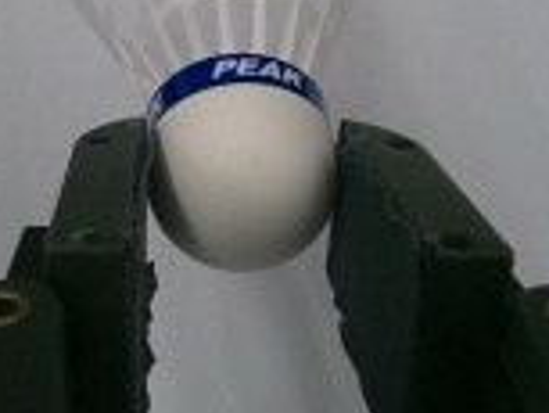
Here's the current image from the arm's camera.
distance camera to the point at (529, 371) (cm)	6.9
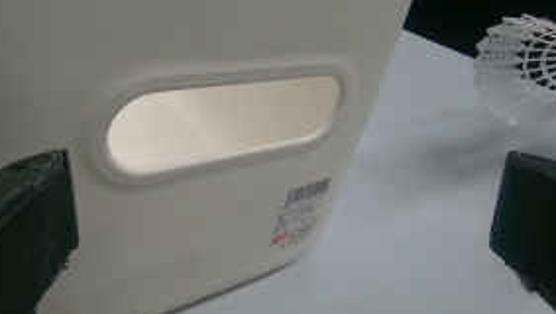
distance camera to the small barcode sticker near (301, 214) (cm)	20.5
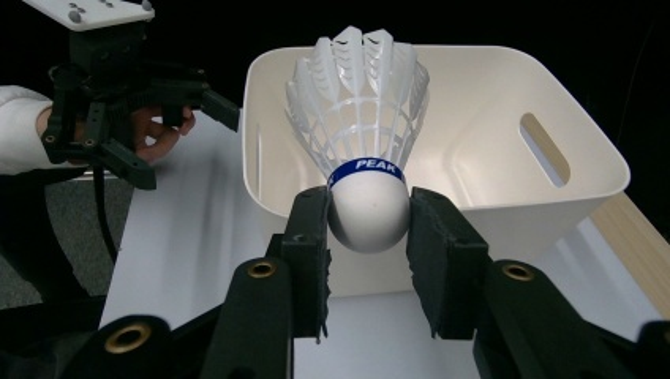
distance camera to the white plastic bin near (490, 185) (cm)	37.8
